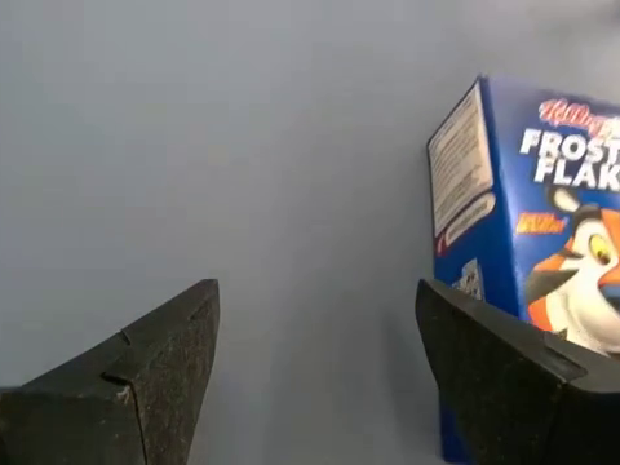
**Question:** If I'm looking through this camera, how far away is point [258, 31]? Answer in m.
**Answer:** approx. 0.178 metres

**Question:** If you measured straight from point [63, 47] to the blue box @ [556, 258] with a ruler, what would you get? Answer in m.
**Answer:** approx. 0.176 metres

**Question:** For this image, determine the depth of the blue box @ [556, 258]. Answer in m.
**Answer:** approx. 0.106 metres

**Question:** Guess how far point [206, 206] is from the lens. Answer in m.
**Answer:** approx. 0.139 metres

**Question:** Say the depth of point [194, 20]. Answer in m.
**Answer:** approx. 0.172 metres

